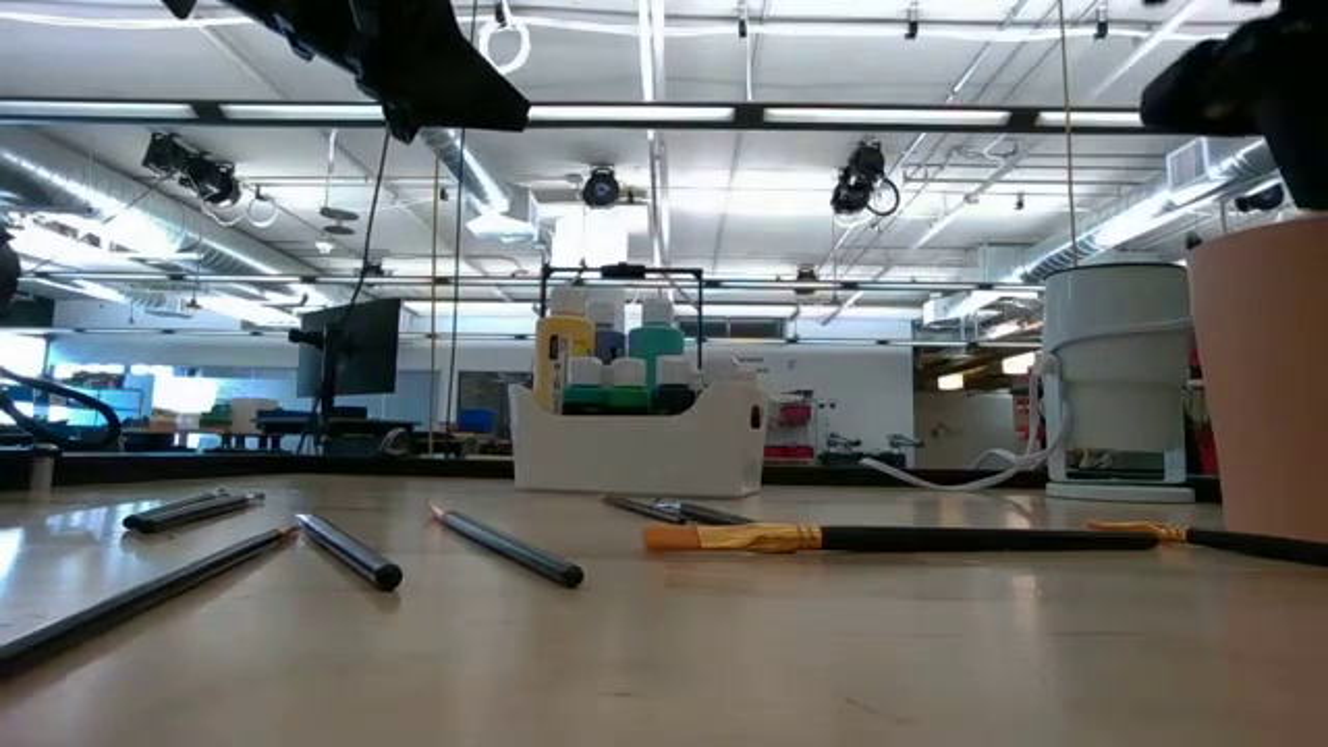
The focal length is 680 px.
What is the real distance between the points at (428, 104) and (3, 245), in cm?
26.8
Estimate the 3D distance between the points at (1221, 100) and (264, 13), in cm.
51.0
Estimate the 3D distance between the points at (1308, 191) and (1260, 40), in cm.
7.4
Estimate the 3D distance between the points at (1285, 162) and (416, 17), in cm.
42.8
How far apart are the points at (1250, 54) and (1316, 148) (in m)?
0.049
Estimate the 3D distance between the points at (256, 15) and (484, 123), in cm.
14.1
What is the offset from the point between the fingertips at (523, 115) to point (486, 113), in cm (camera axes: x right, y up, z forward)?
-2.6, 0.3, 0.5
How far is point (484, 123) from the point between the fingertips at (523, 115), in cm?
2.8
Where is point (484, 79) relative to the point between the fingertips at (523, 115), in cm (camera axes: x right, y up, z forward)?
-1.9, 1.1, -2.8
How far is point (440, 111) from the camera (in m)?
0.448
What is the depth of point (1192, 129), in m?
0.351
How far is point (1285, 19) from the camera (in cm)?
28.6
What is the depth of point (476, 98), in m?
0.417
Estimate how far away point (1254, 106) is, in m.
0.293
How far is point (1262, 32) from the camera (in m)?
0.292
